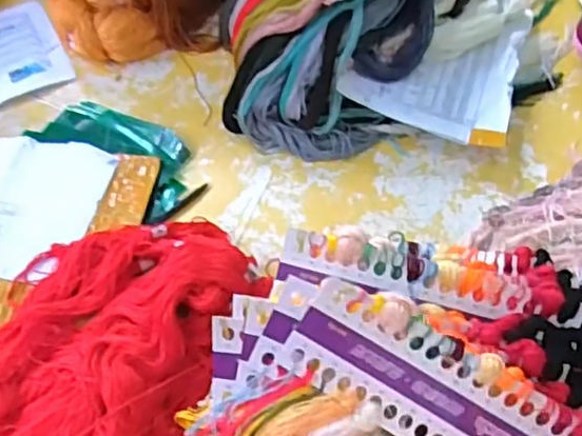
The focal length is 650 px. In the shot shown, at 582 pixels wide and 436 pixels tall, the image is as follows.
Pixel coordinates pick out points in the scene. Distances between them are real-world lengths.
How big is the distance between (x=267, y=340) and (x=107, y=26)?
0.600m

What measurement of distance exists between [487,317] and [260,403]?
19.1 cm

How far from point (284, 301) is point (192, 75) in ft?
1.746

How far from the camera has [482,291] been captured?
51.9cm

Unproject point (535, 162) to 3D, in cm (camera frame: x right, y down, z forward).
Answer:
(29.8, -6.8, 78.6)

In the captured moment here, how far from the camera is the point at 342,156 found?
0.801 m

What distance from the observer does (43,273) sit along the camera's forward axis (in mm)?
727

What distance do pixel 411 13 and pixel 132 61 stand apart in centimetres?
41.7

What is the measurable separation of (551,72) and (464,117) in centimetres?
17.7

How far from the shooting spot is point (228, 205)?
782mm

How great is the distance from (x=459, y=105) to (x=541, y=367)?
39.9 centimetres

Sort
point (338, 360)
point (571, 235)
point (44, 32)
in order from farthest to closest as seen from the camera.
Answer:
point (44, 32), point (571, 235), point (338, 360)

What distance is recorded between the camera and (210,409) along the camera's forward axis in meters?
0.544

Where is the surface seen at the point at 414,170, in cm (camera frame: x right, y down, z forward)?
(15.1, -5.9, 79.0)

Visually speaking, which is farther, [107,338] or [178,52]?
[178,52]

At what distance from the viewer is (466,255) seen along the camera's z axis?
646 millimetres

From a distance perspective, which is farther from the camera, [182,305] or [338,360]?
[182,305]

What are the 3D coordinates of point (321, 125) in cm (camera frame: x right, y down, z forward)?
(3.7, -11.3, 79.4)

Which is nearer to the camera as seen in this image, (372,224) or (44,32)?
(372,224)

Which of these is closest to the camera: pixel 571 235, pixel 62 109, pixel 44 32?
pixel 571 235

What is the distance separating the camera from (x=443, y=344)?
18.64 inches

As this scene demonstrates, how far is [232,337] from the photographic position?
519 mm

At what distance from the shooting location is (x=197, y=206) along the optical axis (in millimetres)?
785
